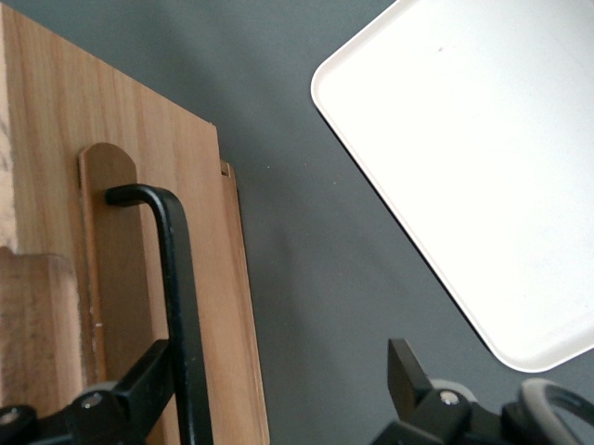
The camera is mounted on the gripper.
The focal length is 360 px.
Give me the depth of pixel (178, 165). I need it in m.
The depth is 0.221 metres.
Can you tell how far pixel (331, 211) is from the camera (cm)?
40.4 centimetres or so.
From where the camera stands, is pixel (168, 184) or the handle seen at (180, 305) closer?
Should be the handle seen at (180, 305).
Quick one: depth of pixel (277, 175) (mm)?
Around 424 millimetres.
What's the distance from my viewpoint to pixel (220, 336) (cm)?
Close to 23.2 centimetres.
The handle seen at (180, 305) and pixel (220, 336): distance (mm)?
About 104 millimetres apart.
